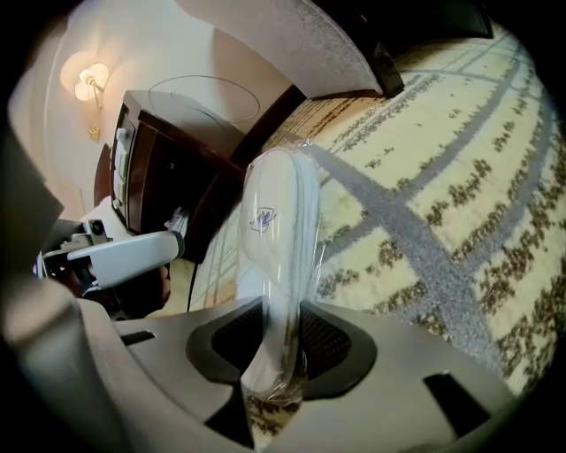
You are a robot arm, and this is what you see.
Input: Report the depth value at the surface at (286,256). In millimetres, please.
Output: It's roughly 118 mm from the lens.
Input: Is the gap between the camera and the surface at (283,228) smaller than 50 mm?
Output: Nope
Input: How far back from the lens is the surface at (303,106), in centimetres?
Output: Around 47.5 cm.
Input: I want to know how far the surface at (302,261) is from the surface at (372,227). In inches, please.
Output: Best guess: 2.7 in.
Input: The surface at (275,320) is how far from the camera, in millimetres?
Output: The surface at (275,320) sits about 102 mm away.
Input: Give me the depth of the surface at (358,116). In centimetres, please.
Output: The depth is 17.1 cm.
